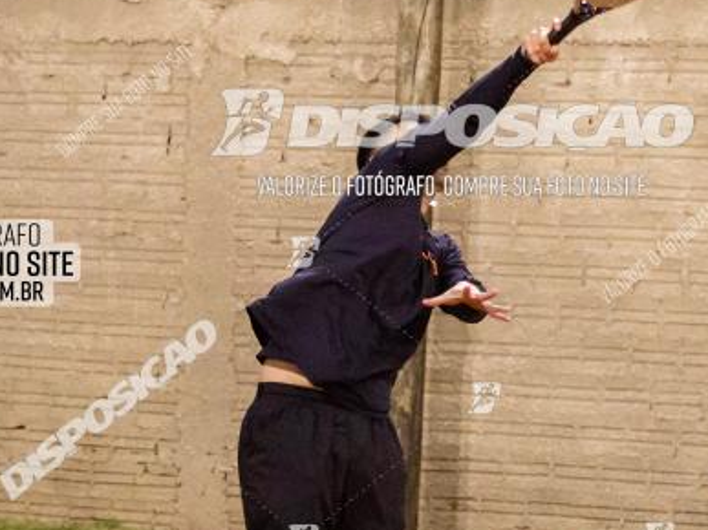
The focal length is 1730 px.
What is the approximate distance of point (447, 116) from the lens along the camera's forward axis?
18.6 feet

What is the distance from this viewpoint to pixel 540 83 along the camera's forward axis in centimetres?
1067

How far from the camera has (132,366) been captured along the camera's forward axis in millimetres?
11439

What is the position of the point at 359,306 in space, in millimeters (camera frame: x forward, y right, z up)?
(5833, 19, -137)

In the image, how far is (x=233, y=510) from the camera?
11.1 meters

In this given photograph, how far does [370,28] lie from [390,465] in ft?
18.1

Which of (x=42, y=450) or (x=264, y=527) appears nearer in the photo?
(x=264, y=527)

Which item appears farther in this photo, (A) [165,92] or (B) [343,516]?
(A) [165,92]

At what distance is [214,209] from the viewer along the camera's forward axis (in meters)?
11.3

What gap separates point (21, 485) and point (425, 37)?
406 centimetres

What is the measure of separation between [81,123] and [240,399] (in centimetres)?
216

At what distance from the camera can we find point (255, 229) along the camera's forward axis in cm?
1120

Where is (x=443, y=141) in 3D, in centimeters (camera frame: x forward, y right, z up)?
(560, 29, 40)

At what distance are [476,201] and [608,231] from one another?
2.81ft

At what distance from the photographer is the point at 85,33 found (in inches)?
457

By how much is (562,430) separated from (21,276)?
378cm

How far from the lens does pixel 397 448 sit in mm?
5952

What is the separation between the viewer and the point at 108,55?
11.6m

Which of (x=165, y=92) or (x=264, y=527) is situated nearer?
(x=264, y=527)

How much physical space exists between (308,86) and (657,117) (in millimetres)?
2265

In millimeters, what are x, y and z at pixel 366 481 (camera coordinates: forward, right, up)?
(5856, 45, -725)
